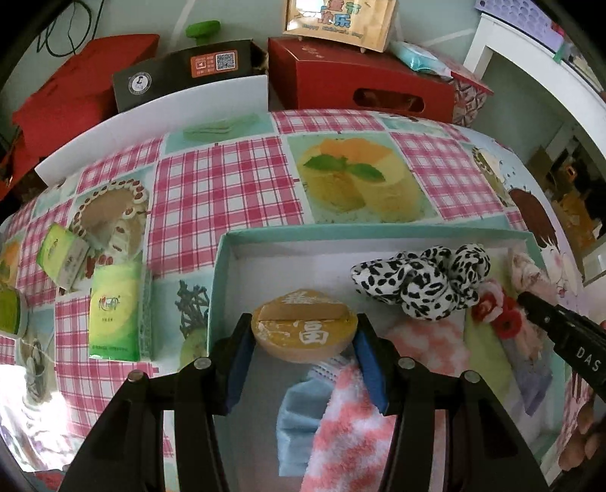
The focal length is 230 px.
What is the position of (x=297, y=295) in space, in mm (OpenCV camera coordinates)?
(-2, 17, 113)

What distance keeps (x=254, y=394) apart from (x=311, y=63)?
372 millimetres

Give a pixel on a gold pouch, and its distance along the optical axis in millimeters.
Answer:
(305, 329), 101 millimeters

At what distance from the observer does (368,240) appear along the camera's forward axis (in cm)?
14.4

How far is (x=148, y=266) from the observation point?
14.2 centimetres

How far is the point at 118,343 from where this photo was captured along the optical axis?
0.320 feet

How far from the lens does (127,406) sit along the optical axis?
0.157ft

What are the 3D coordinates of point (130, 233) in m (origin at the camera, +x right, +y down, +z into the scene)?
(-0.140, -0.022, 0.151)

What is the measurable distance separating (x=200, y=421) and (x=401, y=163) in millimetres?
243

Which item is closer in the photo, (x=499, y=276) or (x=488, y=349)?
(x=488, y=349)

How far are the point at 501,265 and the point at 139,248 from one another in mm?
314

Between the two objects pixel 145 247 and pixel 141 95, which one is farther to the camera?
pixel 141 95

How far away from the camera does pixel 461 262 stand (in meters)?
0.10

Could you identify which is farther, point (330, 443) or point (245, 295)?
point (245, 295)

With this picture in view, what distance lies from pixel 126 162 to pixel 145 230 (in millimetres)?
106

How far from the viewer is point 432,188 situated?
194 mm

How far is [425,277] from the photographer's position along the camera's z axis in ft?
0.30

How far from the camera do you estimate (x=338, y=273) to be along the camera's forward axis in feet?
0.48
